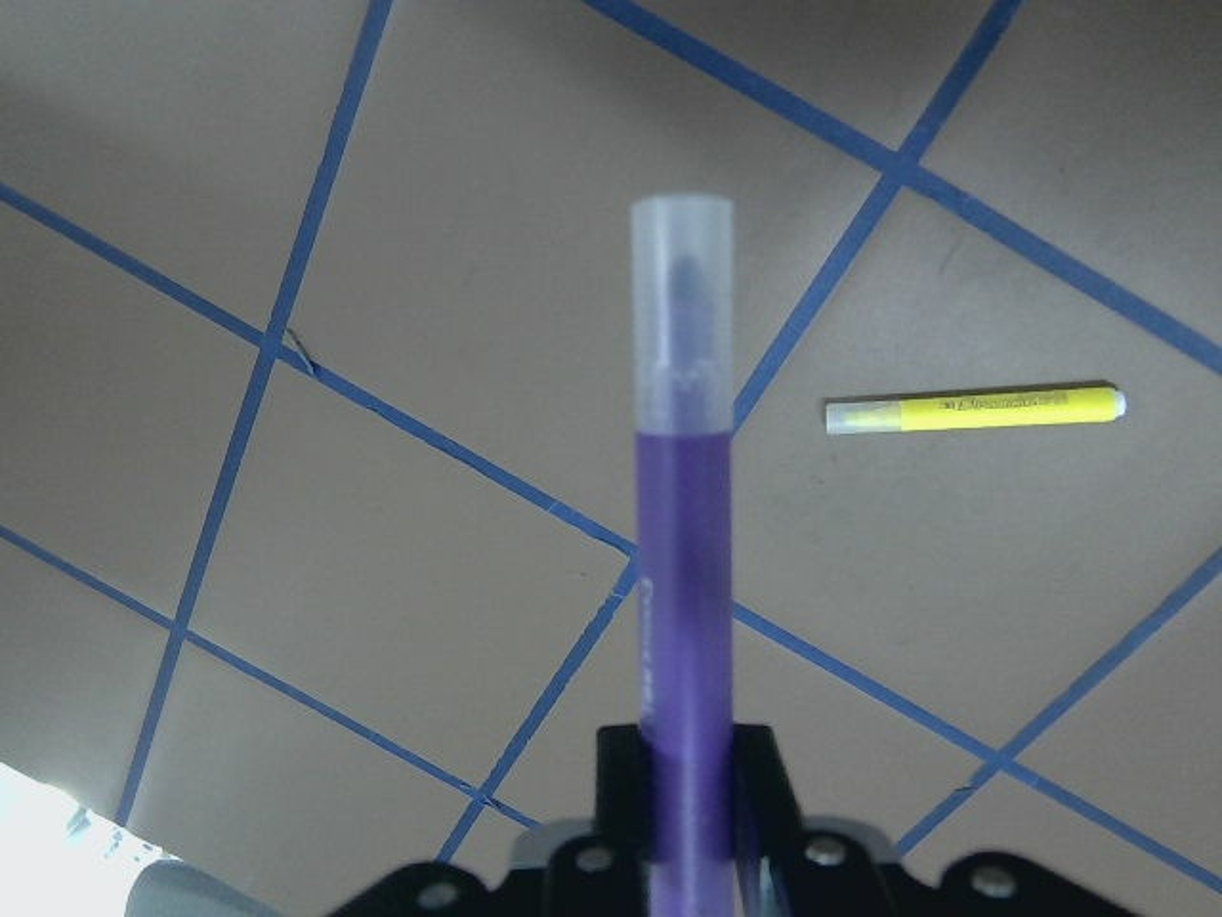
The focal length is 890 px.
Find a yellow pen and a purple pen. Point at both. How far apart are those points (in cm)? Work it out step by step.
Yellow pen: pixel (1100, 402), depth ≈ 40.2 cm
Purple pen: pixel (684, 230), depth ≈ 13.0 cm
Gap across the image ≈ 21.0 cm
Depth gap = 40.2 − 13.0 = 27.2 cm
Straight-line distance = √(gap across the image² + depth gap²) = √(21.0² + 27.2²) = 34.4 cm
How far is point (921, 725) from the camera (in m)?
0.51
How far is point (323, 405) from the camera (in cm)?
50.2
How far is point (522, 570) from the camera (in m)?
0.52
